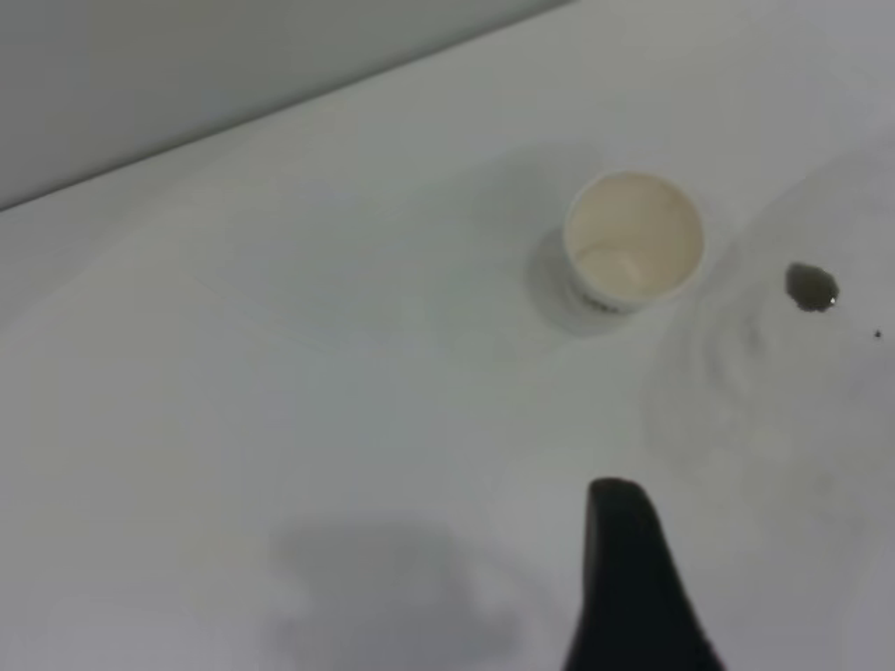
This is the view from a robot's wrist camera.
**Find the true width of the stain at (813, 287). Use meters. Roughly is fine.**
Looks like 0.04 meters.

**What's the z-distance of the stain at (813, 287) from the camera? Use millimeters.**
Around 657 millimeters.

